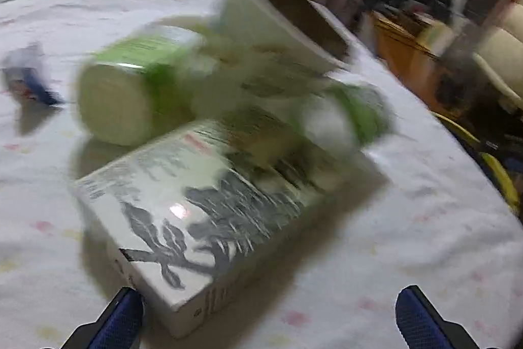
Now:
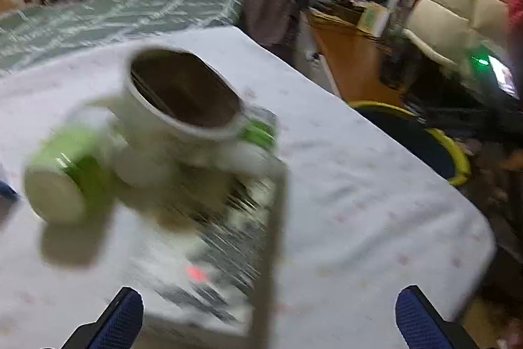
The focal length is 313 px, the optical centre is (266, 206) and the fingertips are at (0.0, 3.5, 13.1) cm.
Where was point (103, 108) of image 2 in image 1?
[186, 30]
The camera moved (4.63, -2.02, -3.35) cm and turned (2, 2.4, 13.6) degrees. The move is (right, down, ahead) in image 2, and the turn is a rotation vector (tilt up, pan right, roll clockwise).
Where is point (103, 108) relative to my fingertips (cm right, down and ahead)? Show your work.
Same point in image 1: (186, 30)
Lens distortion: too large to triangulate
Estimated depth ≈ 22.7 cm
Right of the camera ≈ -13.6 cm
Down from the camera ≈ -8.2 cm
Offset = (right, down, depth) − fingertips = (-13.6, -8.2, 22.7) − (0.0, 3.5, 13.1) = (-13.6, -11.7, 9.6) cm
Between the fingers? no
